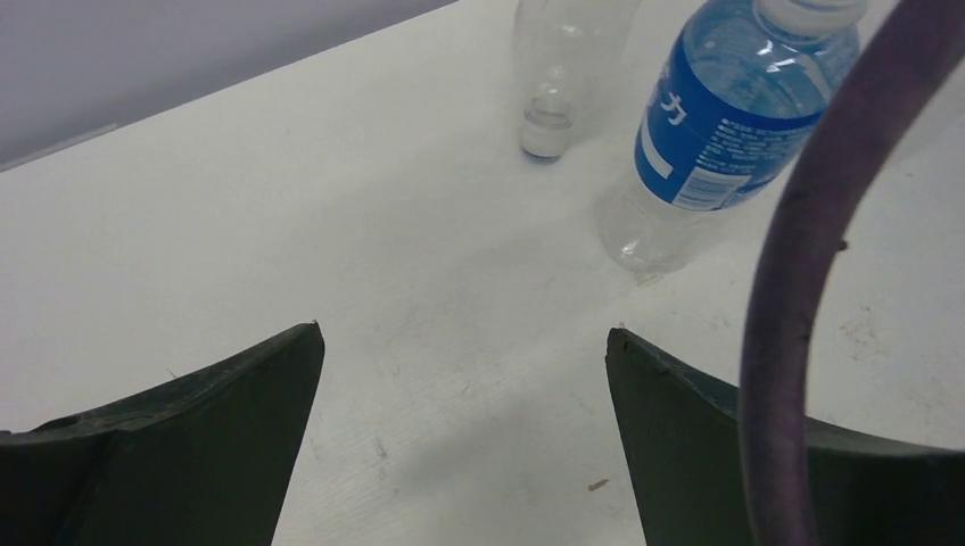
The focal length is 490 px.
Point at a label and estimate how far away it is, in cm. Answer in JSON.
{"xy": [715, 150], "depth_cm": 18.2}
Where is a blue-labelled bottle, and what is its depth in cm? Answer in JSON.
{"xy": [761, 59], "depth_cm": 15.6}
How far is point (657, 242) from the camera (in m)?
0.31
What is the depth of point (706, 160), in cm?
18.9
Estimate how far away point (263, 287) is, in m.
0.31
